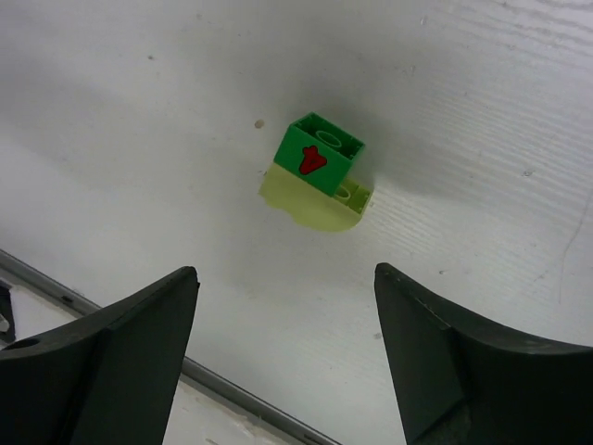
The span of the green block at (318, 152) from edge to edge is 3.1 cm.
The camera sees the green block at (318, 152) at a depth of 15.5 cm.
